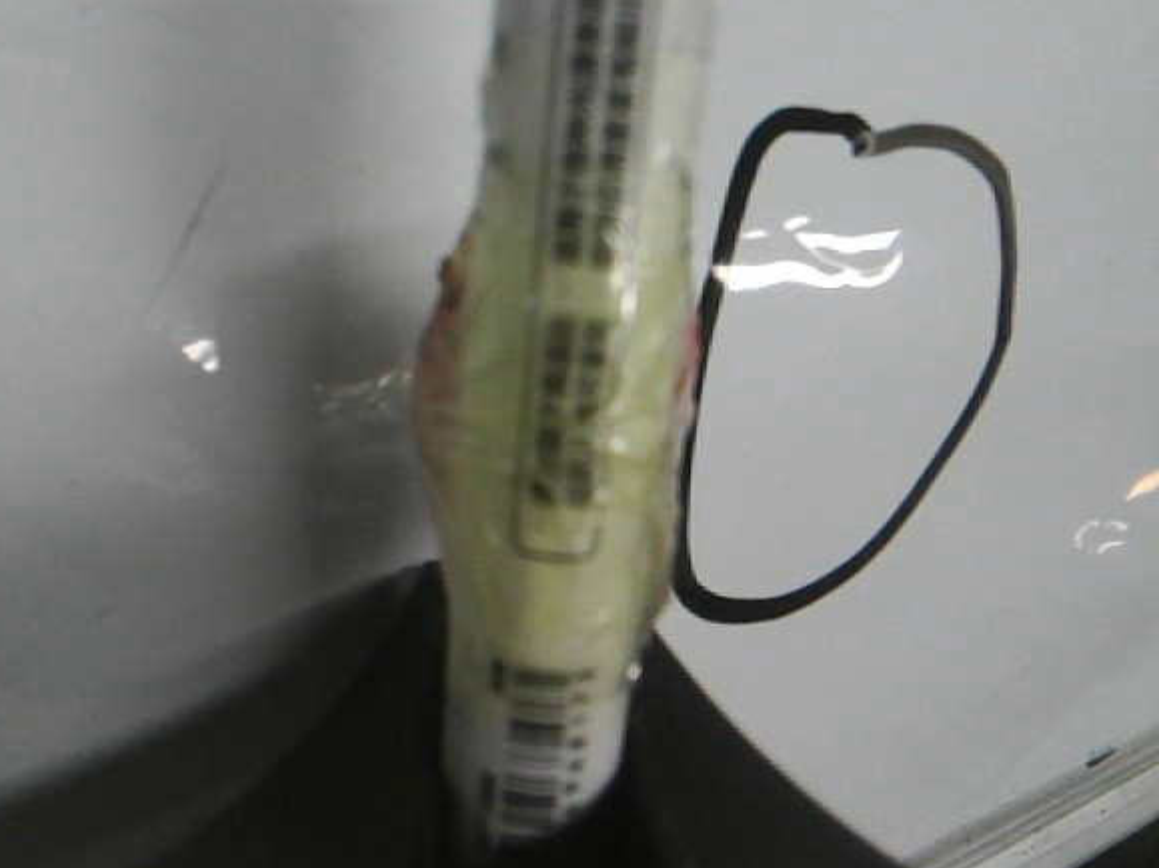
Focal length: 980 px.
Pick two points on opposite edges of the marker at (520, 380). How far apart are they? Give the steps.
True span ≈ 2.0 cm
Endpoints: (413, 373), (686, 393)
Span in the image = √((686 - 413)² + (393 - 373)²) = 274 px
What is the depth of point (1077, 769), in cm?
20.7
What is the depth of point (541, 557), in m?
0.065
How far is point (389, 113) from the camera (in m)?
0.109
